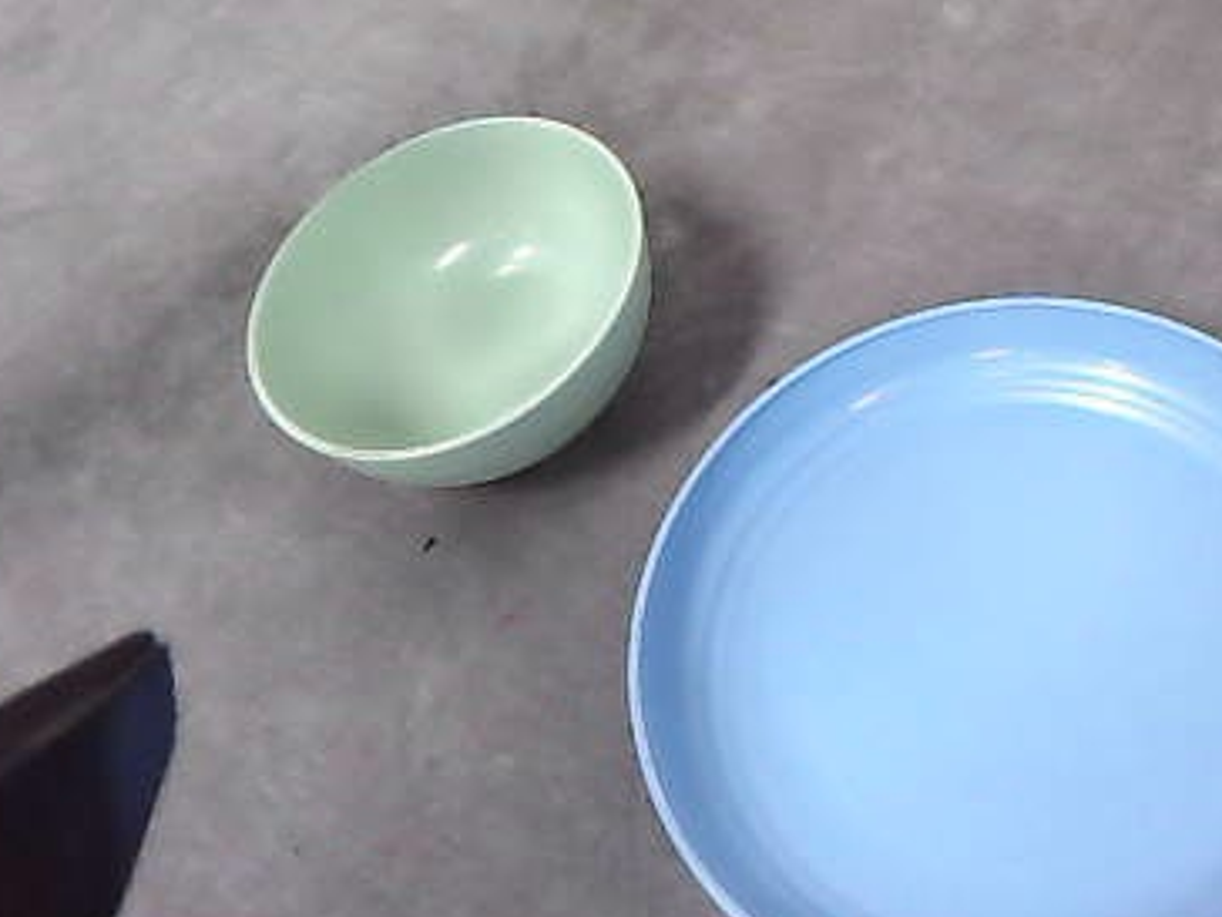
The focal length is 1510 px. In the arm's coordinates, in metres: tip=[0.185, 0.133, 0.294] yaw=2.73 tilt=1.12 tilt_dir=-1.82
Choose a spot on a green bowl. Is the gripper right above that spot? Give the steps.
Green bowl: at (451, 317)
Going straight down, the gripper lands: below the picture
Gap right in the picture ≈ -0.191 m
Gap up in the picture ≈ 0.303 m
Picture right, in the arm's axes = (cos(yaw), sin(yaw)) = (cos(2.73), sin(2.73)) = (-0.916, 0.400)
Picture up, in the arm's axes = (-sin(yaw), cos(yaw)) = (-0.400, -0.916)
Move = gap right × picture right + gap up × picture up = -0.191 × (-0.916, 0.400) + 0.303 × (-0.400, -0.916) = (0.054, -0.354) m
Goal = tip + move = (0.185, 0.133) + (0.054, -0.354) = (0.239, -0.221) m
Length of the move = √(0.054² + (-0.354)²) = 0.358 m
Lined up (within 0.02 m)? 0.358 ≥ 0.02, so no
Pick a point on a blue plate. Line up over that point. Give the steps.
Blue plate: at (981, 589)
Going straight down, the gripper lands: below the picture
Gap right in the picture ≈ -0.014 m
Gap up in the picture ≈ 0.161 m
Picture right, in the arm's axes = (cos(yaw), sin(yaw)) = (cos(2.73), sin(2.73)) = (-0.916, 0.400)
Picture up, in the arm's axes = (-sin(yaw), cos(yaw)) = (-0.400, -0.916)
Move = gap right × picture right + gap up × picture up = -0.014 × (-0.916, 0.400) + 0.161 × (-0.400, -0.916) = (-0.052, -0.153) m
Goal = tip + move = (0.185, 0.133) + (-0.052, -0.153) = (0.133, -0.020) m
Length of the move = √((-0.052)² + (-0.153)²) = 0.162 m
Lined up already (within 0.02 m)? 0.162 ≥ 0.02, so no
